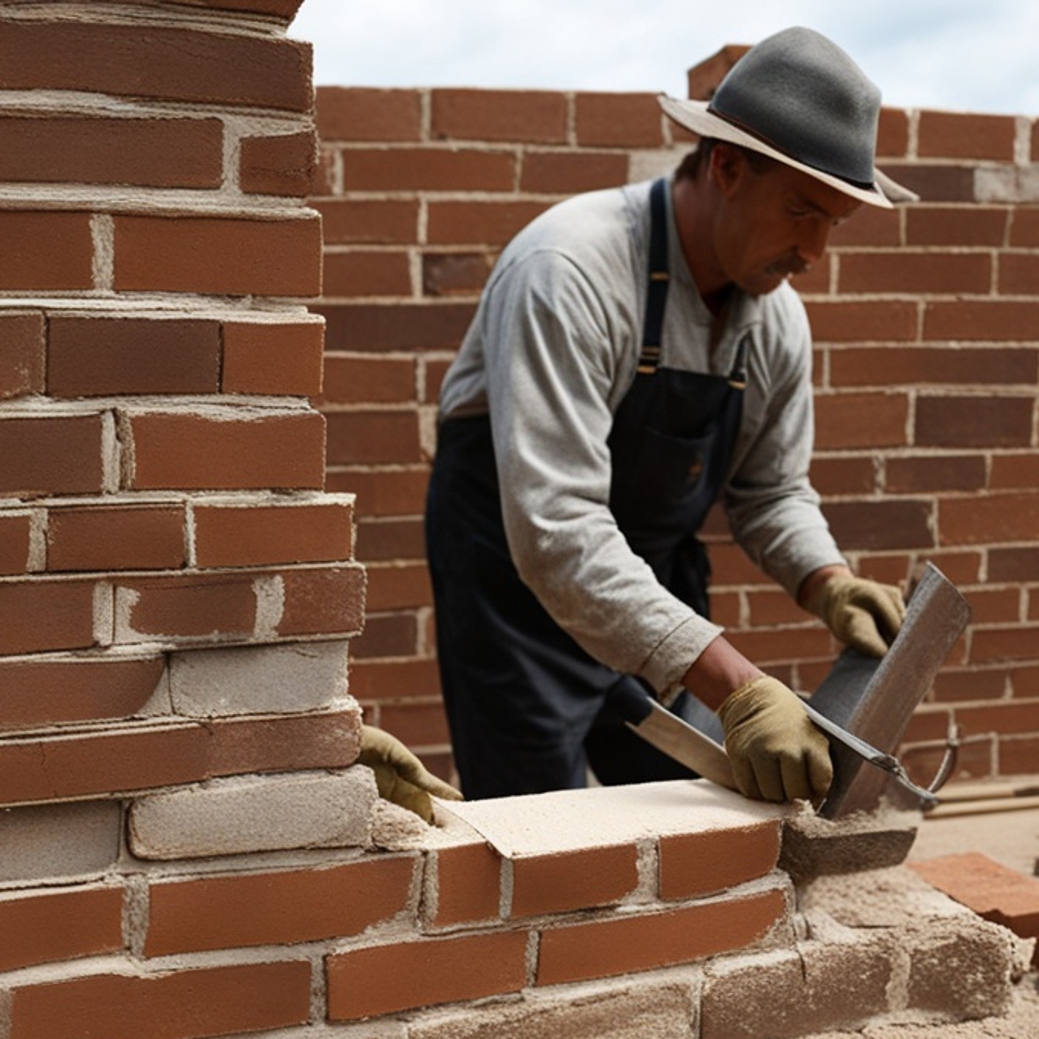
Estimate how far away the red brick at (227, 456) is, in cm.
167.5
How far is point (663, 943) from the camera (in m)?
1.999
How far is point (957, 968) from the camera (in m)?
2.182
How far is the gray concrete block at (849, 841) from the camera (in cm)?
223.8
